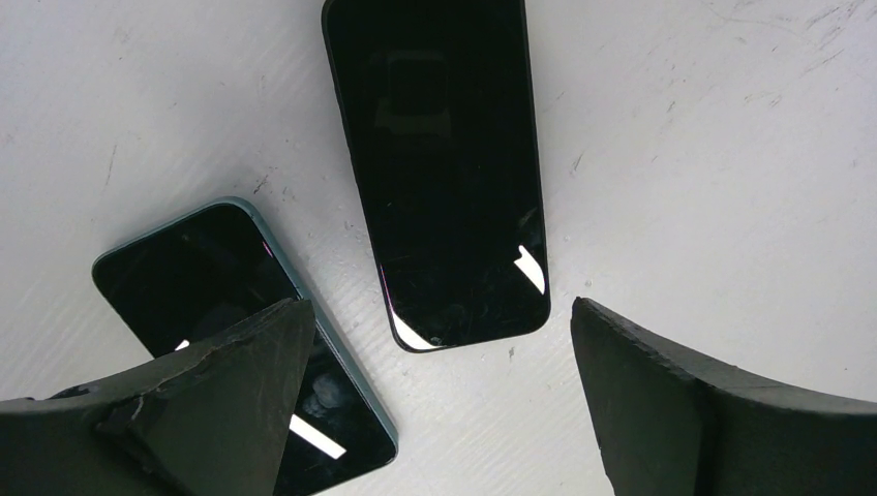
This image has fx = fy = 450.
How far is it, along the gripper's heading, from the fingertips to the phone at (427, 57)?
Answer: 7.9 cm or so.
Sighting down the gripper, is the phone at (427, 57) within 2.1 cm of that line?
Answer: Nope.
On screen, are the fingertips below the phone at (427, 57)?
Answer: Yep.
